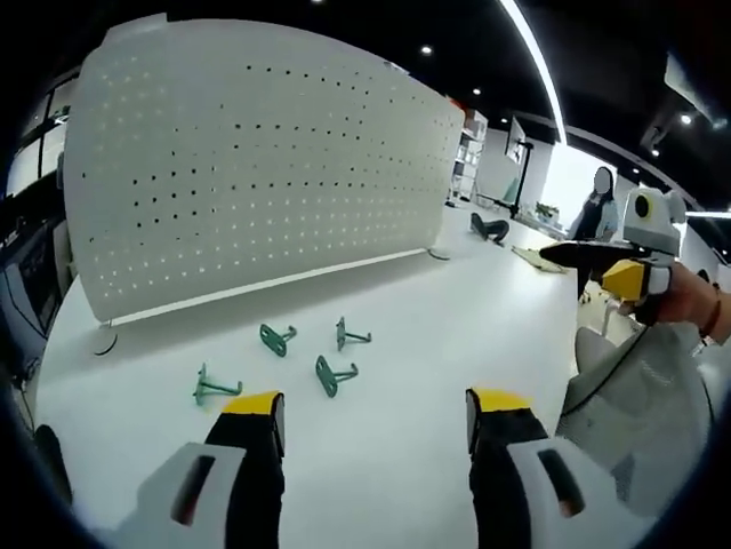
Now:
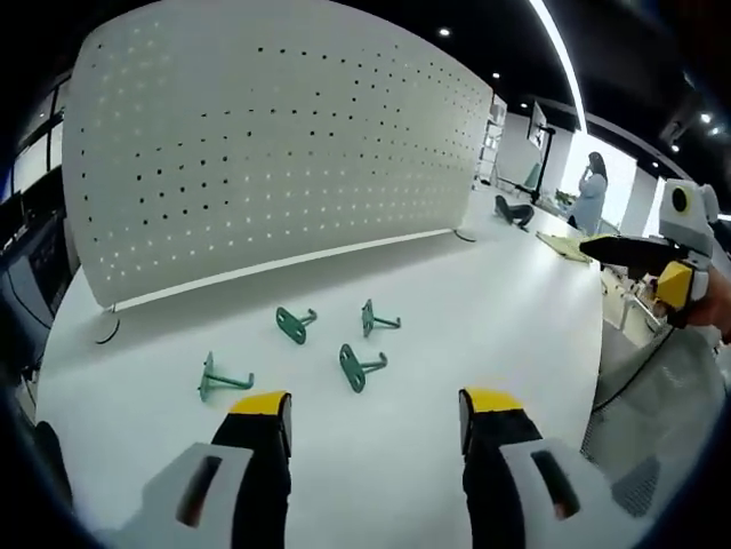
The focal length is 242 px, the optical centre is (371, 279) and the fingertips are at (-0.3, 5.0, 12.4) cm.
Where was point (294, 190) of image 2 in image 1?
[275, 218]
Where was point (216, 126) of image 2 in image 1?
[206, 156]
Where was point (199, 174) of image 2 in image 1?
[190, 202]
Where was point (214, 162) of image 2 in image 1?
[203, 192]
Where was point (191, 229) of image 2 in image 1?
[183, 252]
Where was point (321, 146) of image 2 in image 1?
[300, 177]
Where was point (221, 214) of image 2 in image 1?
[210, 239]
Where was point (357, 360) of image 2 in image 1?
[331, 370]
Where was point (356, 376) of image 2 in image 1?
[330, 384]
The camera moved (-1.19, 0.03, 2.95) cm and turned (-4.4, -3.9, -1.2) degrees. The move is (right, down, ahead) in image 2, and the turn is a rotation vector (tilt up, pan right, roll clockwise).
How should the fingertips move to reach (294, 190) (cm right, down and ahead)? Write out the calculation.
Match in image 1: (275, 218)
Lens distortion: small
Corrected for the turn = (275, 218) rotated by (4.4, 3.9, 1.2) degrees = (293, 198)
Disparity in y = 198 − 190 = 8 px, too small to triangulate
Depth by eye ≈ 27.6 cm
Right of the camera ≈ -9.6 cm
Down from the camera ≈ -11.1 cm
From the fingertips = (right, down, depth) − fingertips = (-9.6, -11.1, 27.6) − (-0.3, 5.0, 12.4) = (-9.3, -16.1, 15.2) cm
Between the fingers? no
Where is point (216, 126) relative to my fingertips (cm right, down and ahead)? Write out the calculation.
Match in image 1: (206, 156)
Lens distortion: too large to triangulate
Depth by eye ≈ 17.3 cm
Right of the camera ≈ -15.9 cm
Down from the camera ≈ -15.8 cm
From the fingertips = (right, down, depth) − fingertips = (-15.9, -15.8, 17.3) − (-0.3, 5.0, 12.4) = (-15.6, -20.8, 4.9) cm
Between the fingers? no
